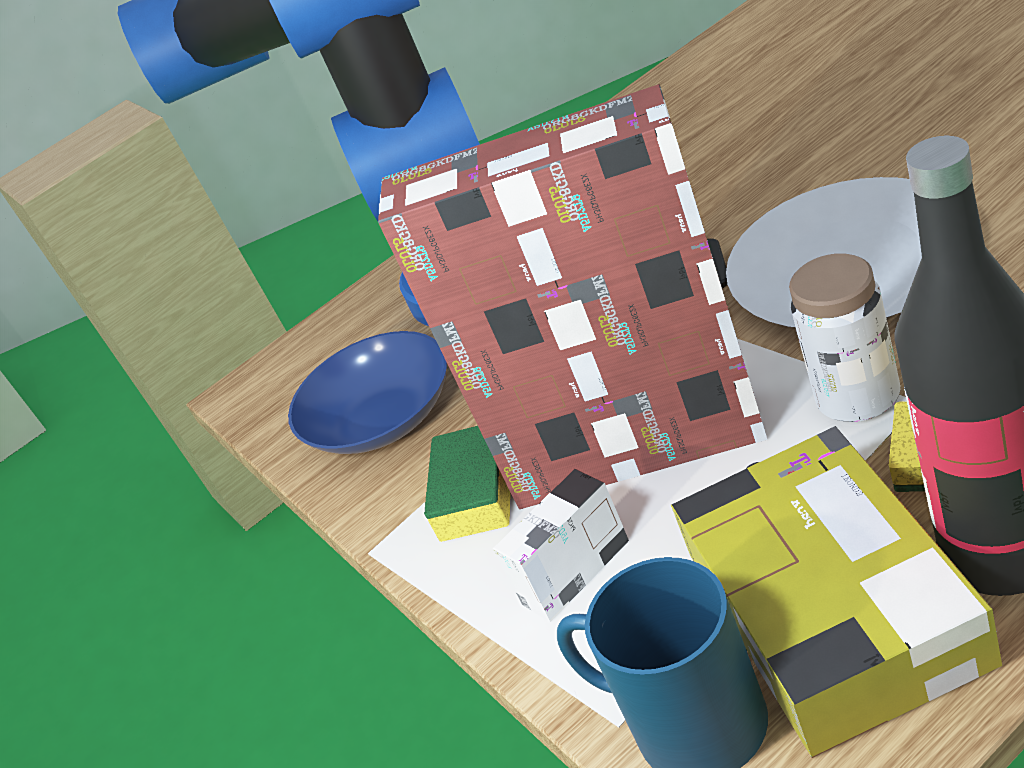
The bottle located at column 965, row 374 has a depth from the camera of 27 inches.
The distance from the camera to pixel column 222, row 168 is 133 inches.
Of pixel column 329, row 413 and the sponge located at column 464, row 486, the shallower in depth is the sponge located at column 464, row 486.
Comparing the box located at column 562, row 544 and pixel column 282, row 238, the more distant object is pixel column 282, row 238.
From where the picture was taken, the jar located at column 844, row 337 is about 35 inches away.
Pixel column 609, row 618 is at a depth of 30 inches.
Of pixel column 401, row 62 and pixel column 888, row 629, the one farther from the camera is pixel column 401, row 62.
Pixel column 775, row 137 lies at roughly 50 inches from the camera.
